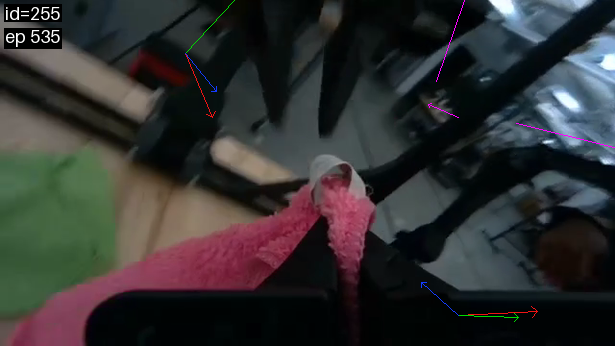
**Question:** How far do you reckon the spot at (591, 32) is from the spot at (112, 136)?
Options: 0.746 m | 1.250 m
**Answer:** 0.746 m

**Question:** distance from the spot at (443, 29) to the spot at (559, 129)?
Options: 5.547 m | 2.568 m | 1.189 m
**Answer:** 5.547 m

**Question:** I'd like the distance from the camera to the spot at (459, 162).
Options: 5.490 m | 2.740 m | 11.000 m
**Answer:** 5.490 m

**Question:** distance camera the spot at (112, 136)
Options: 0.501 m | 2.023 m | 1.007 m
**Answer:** 0.501 m

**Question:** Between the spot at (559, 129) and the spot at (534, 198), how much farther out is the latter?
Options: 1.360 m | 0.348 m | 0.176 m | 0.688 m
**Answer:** 0.688 m

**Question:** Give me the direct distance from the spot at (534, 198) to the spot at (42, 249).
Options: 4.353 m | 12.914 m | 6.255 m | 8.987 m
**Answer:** 6.255 m

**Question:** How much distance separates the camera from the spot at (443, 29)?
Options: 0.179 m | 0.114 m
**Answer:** 0.179 m

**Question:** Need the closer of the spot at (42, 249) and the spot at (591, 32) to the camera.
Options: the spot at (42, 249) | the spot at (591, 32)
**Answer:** the spot at (42, 249)

